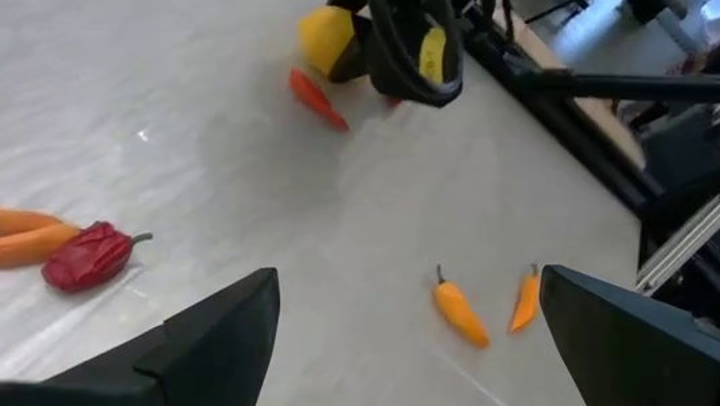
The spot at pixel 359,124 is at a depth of 0.35m.
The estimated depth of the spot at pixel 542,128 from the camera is 0.49m.
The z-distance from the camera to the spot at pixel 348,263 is 0.29m.
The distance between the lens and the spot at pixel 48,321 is 0.20m.
